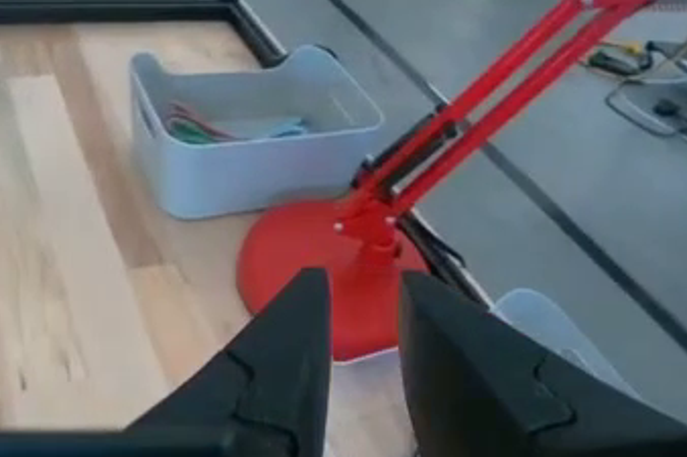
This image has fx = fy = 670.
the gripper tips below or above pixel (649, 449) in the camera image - above
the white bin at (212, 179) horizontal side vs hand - left
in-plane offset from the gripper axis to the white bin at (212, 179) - left by 0.080 m; down by 0.122 m
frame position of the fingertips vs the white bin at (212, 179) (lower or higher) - lower
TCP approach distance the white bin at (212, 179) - 0.386 m
